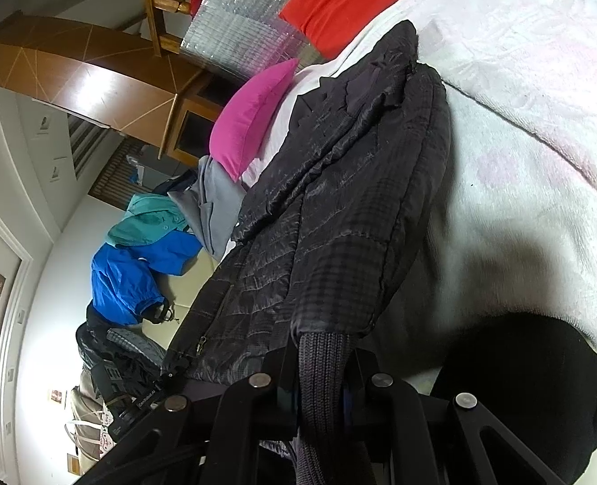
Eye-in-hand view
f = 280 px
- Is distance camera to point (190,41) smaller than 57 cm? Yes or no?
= No
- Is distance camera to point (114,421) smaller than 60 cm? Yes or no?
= Yes
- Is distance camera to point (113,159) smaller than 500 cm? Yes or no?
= Yes
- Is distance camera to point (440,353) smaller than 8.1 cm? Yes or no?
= No
